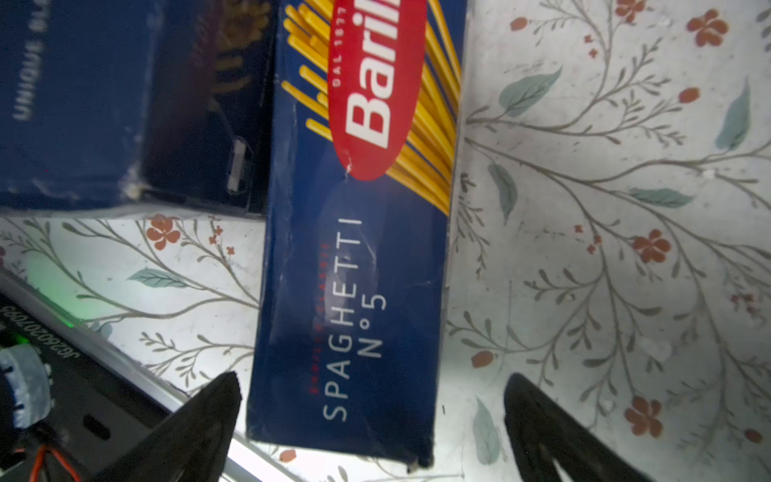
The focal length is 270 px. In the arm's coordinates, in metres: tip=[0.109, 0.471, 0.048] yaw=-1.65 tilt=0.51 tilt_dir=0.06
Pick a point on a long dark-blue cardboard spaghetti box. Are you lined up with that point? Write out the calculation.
Long dark-blue cardboard spaghetti box: at (343, 394)
Going straight down, the gripper lands at: (368, 387)
Gap right in the image: about -0.009 m
Gap up in the image: about -0.003 m
Image right, in the arm's axes = (cos(yaw), sin(yaw)) = (cos(-1.65), sin(-1.65)) = (-0.079, -0.997)
Image up, in the arm's axes = (-sin(yaw), cos(yaw)) = (0.997, -0.079)
Move = gap right * image right + gap up * image up = -0.009 * (-0.079, -0.997) + (-0.003) * (0.997, -0.079) = (-0.002, 0.009) m
Target = tip + move = (0.109, 0.471) + (-0.002, 0.009) = (0.107, 0.480) m
Length of the move = sqrt((-0.002)^2 + 0.009^2) = 0.009 m
Lined up (within 0.02 m)? 0.009 < 0.02, so yes
